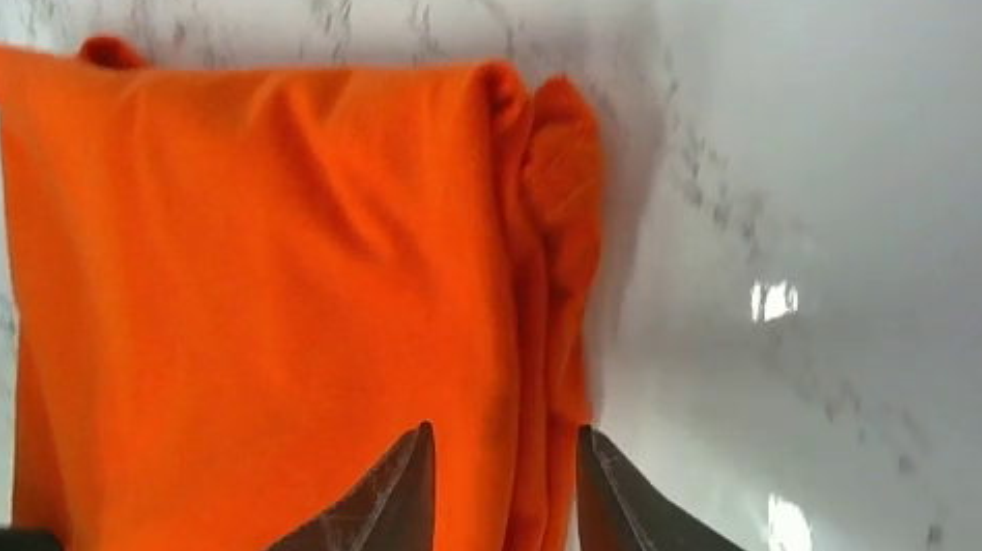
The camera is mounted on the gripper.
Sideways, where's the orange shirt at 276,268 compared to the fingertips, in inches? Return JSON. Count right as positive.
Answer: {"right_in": -2.0}
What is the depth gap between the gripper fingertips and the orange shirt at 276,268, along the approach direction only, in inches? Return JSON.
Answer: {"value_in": 2.0}
